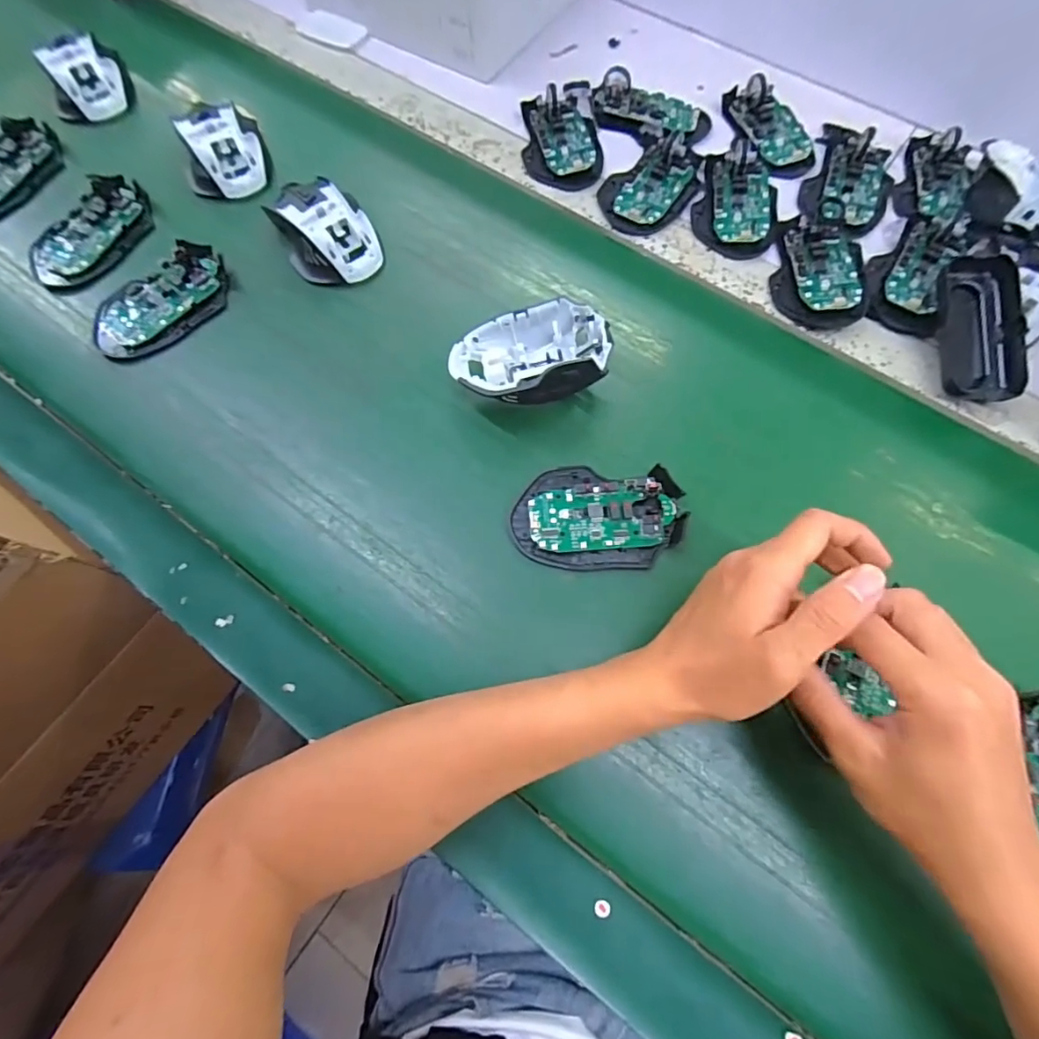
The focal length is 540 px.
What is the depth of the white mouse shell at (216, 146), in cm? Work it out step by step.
Edges: (210, 104), (240, 200)
True size ≈ 9.0 cm
Apparent size = √((240 - 210)² + (200 - 104)²) = 101 px
Distance from the camera = focal length · true size / apparent size = 540 · 9.0 / 101 = 48.1 cm
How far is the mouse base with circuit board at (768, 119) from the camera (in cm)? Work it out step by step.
Edges: (736, 85), (803, 174)
True size ≈ 10.5 cm
Apparent size = √((803 - 736)² + (174 - 85)²) = 111 px
Distance from the camera = focal length · true size / apparent size = 540 · 10.5 / 111 = 51.1 cm
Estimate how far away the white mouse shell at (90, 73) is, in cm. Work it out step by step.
Edges: (68, 34), (105, 123)
True size ≈ 9.2 cm
Apparent size = √((105 - 68)² + (123 - 34)²) = 96 px
Distance from the camera = focal length · true size / apparent size = 540 · 9.2 / 96 = 51.8 cm
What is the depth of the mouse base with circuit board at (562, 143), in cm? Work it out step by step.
Edges: (571, 83), (571, 191)
True size ≈ 10.2 cm
Apparent size = 191 - 83 = 108 px
Distance from the camera = focal length · true size / apparent size = 540 · 10.2 / 108 = 51.0 cm
